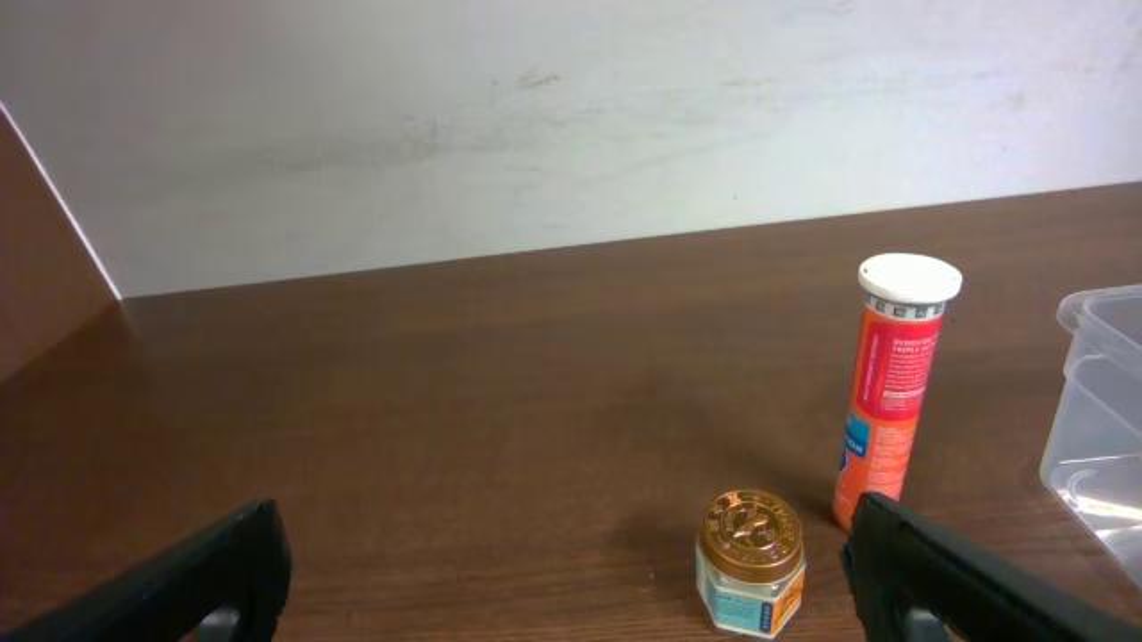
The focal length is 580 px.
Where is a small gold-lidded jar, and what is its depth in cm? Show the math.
Position in the image: (752, 551)
Edge pixels: (696, 564), (803, 564)
Span in pixels = 803 - 696 = 107 px
Real span ~ 4.1 cm
Distance from the camera = focal length * real span / span in pixels = 580 * 4.1 / 107 = 22.2 cm
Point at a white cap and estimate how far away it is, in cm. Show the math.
Position in the image: (918, 279)
Edge pixels: (859, 279), (960, 279)
Span in pixels = 960 - 859 = 101 px
Real span ~ 3.7 cm
Distance from the camera = focal length * real span / span in pixels = 580 * 3.7 / 101 = 21.2 cm
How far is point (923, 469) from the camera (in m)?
0.31
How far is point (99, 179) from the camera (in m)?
0.62
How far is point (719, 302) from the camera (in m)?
0.49
